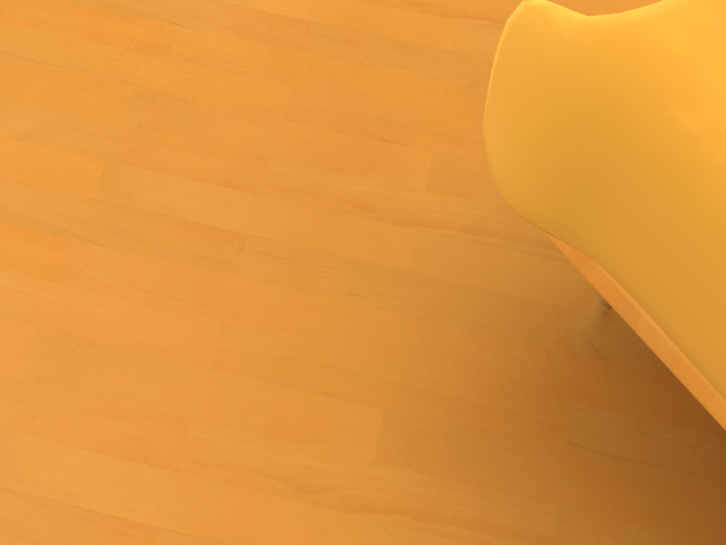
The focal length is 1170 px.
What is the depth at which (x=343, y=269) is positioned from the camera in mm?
1409

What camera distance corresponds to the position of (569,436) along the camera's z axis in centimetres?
132

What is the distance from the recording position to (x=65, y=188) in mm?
1422

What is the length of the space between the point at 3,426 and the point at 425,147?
2.13ft

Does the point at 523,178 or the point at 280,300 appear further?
the point at 280,300

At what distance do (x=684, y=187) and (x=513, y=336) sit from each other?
0.41 meters

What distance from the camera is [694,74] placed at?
41.4 inches

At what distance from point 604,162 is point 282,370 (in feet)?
1.47

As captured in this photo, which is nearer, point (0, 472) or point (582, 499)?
point (0, 472)

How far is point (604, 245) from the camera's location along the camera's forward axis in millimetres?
1102

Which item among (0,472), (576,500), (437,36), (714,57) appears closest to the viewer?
(714,57)

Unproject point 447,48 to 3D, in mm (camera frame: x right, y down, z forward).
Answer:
(116, -313, 1655)

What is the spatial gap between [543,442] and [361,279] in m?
0.28

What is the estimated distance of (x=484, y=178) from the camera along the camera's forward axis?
1.52 m

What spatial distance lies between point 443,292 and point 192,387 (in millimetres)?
325

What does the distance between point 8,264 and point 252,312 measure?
0.96ft

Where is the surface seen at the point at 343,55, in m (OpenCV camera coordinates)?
(-0.03, -0.30, 1.62)

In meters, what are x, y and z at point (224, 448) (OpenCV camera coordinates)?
(-0.15, 0.19, 1.25)

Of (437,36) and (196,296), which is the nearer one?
(196,296)

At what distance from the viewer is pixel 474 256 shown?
1.45m

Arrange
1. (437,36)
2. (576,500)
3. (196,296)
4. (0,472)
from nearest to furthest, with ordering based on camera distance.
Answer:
(0,472) → (576,500) → (196,296) → (437,36)

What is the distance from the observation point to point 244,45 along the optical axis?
1606mm

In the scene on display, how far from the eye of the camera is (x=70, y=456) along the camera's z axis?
1.22 m
